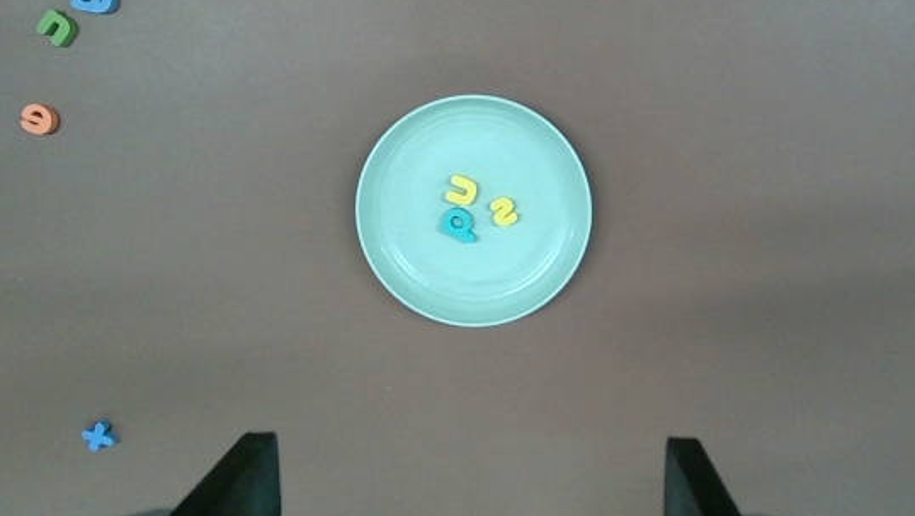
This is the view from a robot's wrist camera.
**Question:** Determine if the end effector, advanced 60 cm along its pointing direction, would still be short of the blue plate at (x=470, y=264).
**Answer:** no

**Question:** how far left or right do the fingers have to go to be in line with the blue plate
Tell me briefly.
**Answer:** Maybe 3.0 cm to the left.

